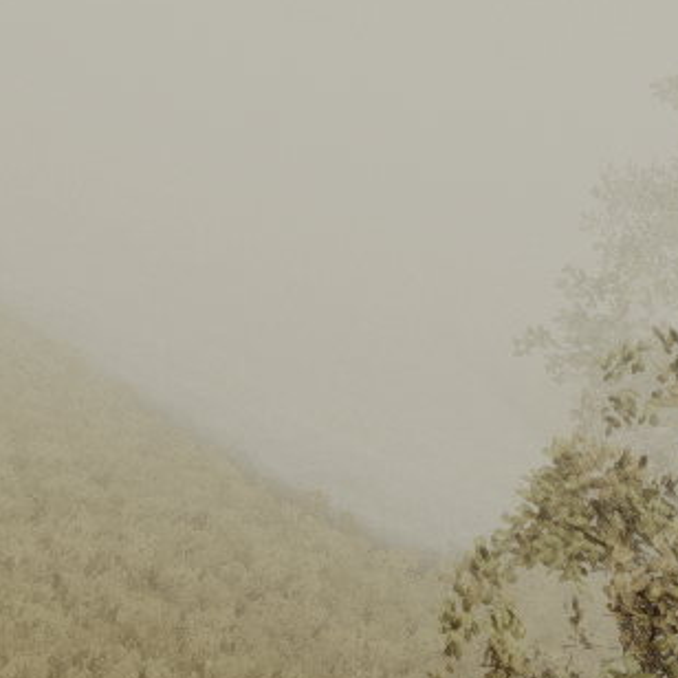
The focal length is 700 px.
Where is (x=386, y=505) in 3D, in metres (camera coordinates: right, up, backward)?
(1.17, -4.11, -17.29)

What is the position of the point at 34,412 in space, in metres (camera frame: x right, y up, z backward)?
(-5.85, -1.43, -13.62)

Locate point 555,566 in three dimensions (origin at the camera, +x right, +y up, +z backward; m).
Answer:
(1.44, -1.52, -4.66)

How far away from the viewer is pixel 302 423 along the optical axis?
21705 mm

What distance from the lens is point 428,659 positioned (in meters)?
10.8

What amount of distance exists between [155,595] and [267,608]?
1.93 metres

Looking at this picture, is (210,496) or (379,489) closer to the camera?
(210,496)

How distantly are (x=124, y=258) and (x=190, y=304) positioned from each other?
8.33m

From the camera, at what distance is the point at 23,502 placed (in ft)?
33.9

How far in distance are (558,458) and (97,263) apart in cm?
3412

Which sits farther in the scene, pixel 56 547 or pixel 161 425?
pixel 161 425

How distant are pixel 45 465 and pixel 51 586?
3356 millimetres

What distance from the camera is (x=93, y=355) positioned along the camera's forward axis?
1980 cm

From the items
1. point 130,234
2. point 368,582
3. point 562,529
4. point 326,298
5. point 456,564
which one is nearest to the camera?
point 562,529

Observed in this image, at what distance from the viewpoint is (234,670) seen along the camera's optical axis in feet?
27.0

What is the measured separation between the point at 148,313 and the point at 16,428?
1664cm

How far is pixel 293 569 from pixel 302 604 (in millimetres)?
914

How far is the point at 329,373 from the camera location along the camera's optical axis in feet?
105

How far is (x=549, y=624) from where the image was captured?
12428 mm

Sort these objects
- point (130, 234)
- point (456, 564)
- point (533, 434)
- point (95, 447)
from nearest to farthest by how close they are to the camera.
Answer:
point (456, 564) < point (95, 447) < point (533, 434) < point (130, 234)

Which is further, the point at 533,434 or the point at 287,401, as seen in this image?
the point at 533,434

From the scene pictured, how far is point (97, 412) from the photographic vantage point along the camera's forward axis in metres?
14.4

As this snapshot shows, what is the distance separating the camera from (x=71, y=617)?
800cm
